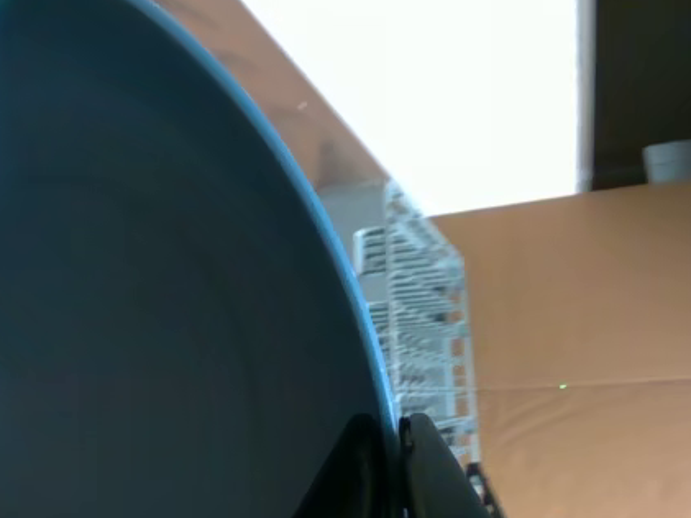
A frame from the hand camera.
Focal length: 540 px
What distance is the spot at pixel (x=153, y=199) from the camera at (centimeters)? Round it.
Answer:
11 centimeters
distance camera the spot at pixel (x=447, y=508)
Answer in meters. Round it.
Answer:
0.06 meters
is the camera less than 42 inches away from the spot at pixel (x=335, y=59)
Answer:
Yes
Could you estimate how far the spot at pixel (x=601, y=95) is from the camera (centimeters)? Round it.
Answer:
92 centimeters
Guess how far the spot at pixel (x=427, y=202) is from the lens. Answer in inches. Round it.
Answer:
46 inches
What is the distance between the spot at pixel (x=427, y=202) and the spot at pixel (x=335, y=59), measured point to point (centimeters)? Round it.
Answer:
53 centimeters
